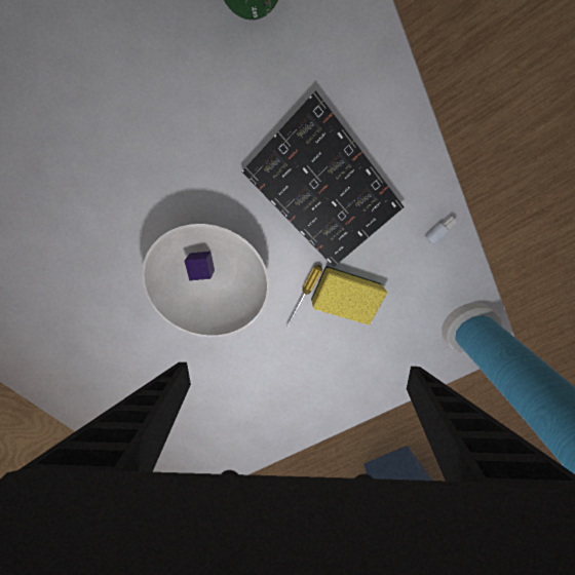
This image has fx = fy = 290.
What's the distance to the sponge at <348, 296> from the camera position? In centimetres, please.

42.9 cm

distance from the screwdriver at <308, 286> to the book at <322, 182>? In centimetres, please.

14.8 cm

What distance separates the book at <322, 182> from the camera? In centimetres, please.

37.2 cm

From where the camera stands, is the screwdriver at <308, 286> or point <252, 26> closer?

Point <252, 26>

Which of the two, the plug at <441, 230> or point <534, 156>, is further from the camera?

Point <534, 156>

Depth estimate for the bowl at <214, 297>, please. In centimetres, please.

44.8 cm

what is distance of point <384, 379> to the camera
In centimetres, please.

54.5 cm

